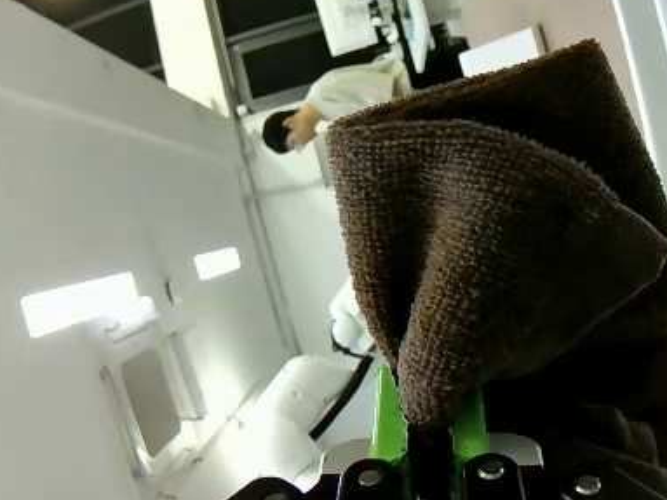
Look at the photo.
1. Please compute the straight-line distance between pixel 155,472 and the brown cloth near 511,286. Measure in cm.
Looks like 334.2 centimeters.
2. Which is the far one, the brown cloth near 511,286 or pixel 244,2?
Pixel 244,2 is the farther one.
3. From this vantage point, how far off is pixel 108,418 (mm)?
Somewhere near 2871 millimeters.
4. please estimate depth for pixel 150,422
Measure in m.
3.236 meters or so.
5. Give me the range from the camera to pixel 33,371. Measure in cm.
241.1 centimeters.
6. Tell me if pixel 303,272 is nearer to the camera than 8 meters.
yes
